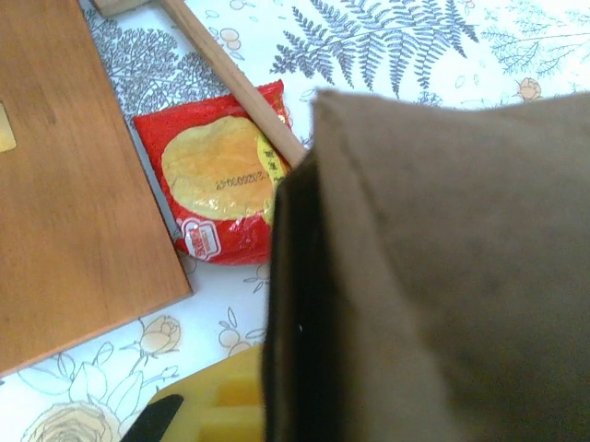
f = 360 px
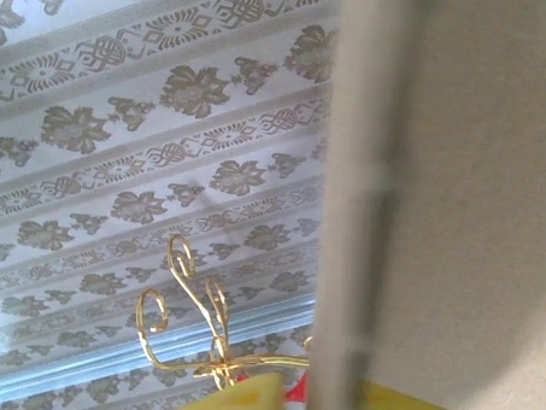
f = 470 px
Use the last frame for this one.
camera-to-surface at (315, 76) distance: 49.9 centimeters
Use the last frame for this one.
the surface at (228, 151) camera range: 56.5 centimeters
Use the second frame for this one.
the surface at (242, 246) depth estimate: 71.9 centimeters
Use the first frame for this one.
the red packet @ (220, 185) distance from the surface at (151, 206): 3.3 centimeters
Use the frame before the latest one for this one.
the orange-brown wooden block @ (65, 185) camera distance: 16.2 centimeters
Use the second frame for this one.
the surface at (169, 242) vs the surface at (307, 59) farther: the surface at (169, 242)
